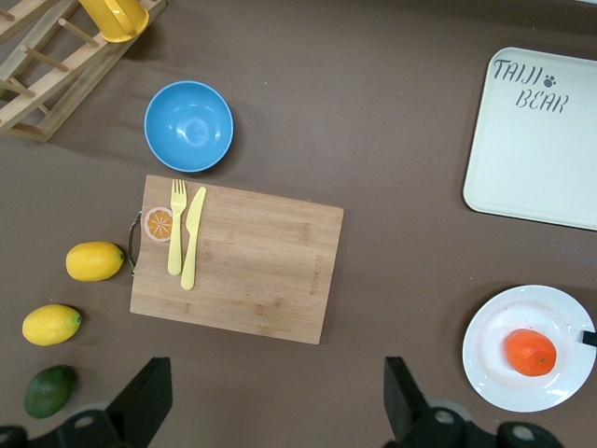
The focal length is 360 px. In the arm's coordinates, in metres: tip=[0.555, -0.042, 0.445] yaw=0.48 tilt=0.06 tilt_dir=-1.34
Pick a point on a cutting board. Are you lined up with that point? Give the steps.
Cutting board: at (266, 247)
Going straight down, the gripper lands at: (299, 227)
Error right in the picture ≈ -0.056 m
Error up in the picture ≈ -0.033 m
Picture right, in the arm's axes = (cos(yaw), sin(yaw)) = (cos(0.48), sin(0.48)) = (0.887, 0.462)
Picture up, in the arm's axes = (-sin(yaw), cos(yaw)) = (-0.462, 0.887)
Move = error right * picture right + error up * picture up = -0.056 * (0.887, 0.462) + (-0.033) * (-0.462, 0.887) = (-0.034, -0.055) m
Goal = tip + move = (0.555, -0.042) + (-0.034, -0.055) = (0.521, -0.097) m
Distance to move = sqrt((-0.034)^2 + (-0.055)^2) = 0.065 m
Lined up (within 0.02 m)? 0.065 >= 0.02, so no
